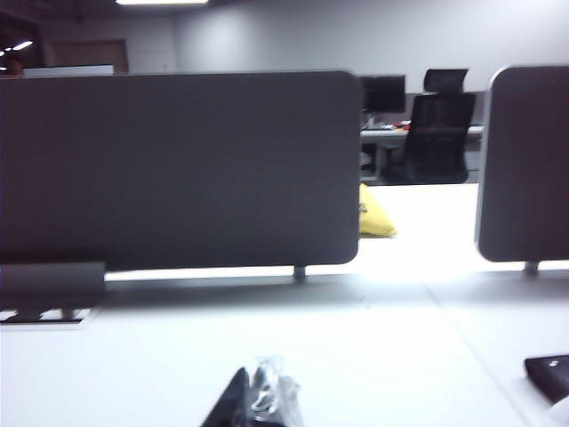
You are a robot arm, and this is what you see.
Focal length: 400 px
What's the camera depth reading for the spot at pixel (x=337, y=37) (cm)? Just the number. 526
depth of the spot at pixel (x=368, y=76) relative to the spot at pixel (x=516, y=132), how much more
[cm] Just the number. 325
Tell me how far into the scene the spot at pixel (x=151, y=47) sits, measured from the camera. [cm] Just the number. 598
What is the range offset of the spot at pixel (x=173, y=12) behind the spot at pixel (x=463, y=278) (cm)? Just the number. 518
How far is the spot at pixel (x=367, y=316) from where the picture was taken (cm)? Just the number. 57
